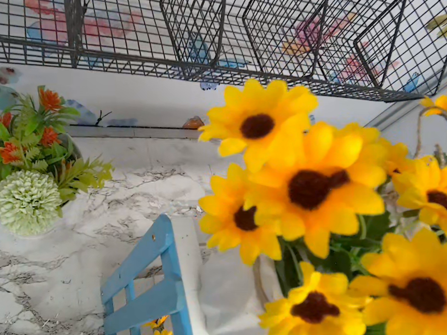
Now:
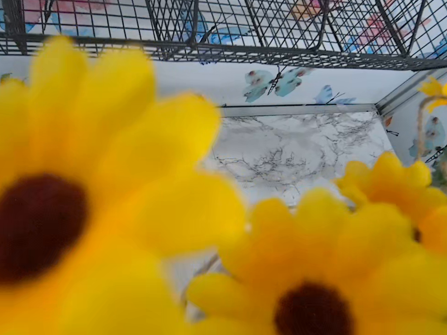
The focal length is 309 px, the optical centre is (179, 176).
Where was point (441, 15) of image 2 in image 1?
[406, 58]
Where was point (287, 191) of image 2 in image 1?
hidden
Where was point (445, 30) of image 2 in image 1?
[410, 70]
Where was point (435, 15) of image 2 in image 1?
[401, 58]
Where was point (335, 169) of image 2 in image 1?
hidden
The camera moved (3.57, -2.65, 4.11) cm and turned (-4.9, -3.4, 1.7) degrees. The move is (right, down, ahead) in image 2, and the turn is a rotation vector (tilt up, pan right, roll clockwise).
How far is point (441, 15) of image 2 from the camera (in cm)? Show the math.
In image 1: (406, 58)
Lens distortion: small, but non-square pixels can throw off triangulation
Depth by eye ≈ 52.3 cm
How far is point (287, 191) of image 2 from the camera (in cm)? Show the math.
In image 1: hidden, so can't triangulate
Depth by eye ≈ 60.2 cm
